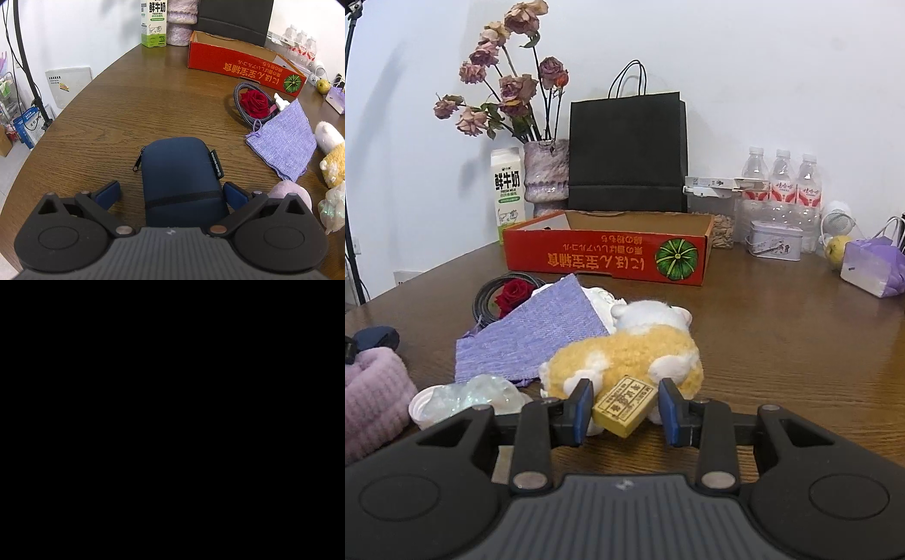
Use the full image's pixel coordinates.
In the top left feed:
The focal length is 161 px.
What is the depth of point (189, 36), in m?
0.498
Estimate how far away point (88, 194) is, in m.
0.092
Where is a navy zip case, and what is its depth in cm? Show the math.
Position in the image: (180, 178)
Endpoints: (142, 189), (223, 175)
Size in pixels = √((223 - 142)² + (189 - 175)²) = 82 px
Real size ≈ 7.2 cm
Distance from the camera = focal length × real size / size in pixels = 161 × 7.2 / 82 = 14.1 cm
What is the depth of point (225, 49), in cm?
30.6
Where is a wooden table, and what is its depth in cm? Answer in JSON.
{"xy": [129, 103], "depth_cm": 25.4}
